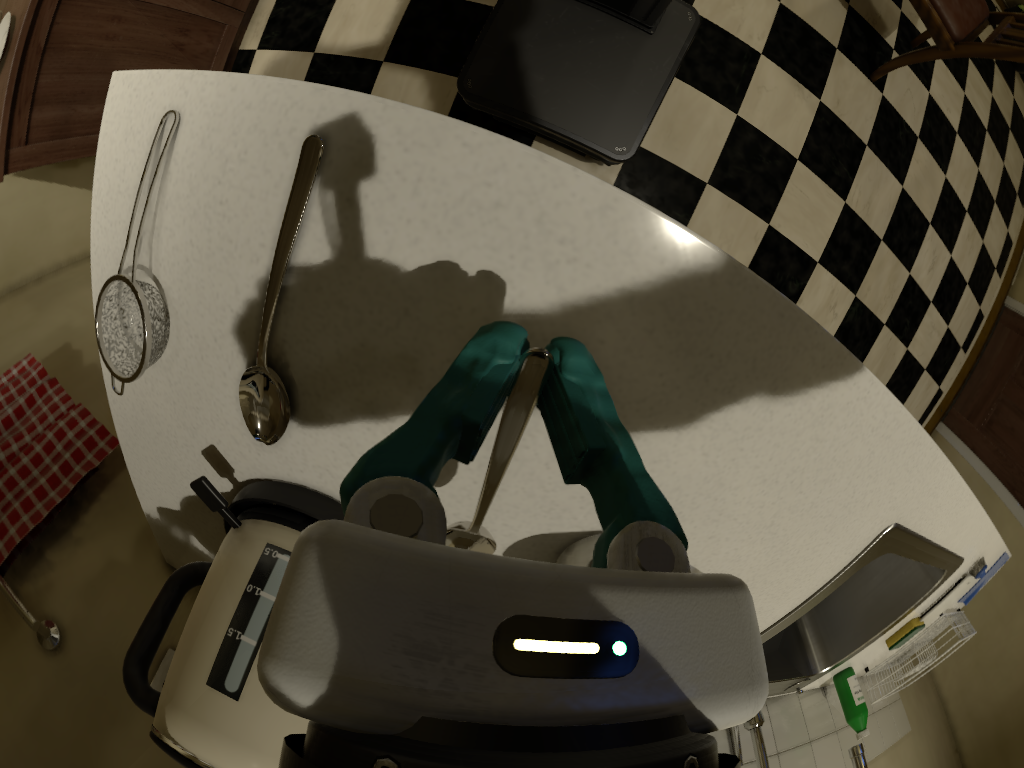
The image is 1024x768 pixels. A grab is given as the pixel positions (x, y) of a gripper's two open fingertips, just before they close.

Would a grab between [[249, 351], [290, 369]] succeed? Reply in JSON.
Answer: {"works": false, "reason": "off_balance"}

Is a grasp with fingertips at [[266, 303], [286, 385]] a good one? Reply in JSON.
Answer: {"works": false, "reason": "finger_hits_object"}

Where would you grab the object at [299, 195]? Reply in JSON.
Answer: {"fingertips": [[260, 279], [304, 293]]}

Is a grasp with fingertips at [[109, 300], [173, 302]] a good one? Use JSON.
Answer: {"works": true}

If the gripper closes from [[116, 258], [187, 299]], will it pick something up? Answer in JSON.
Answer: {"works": true}

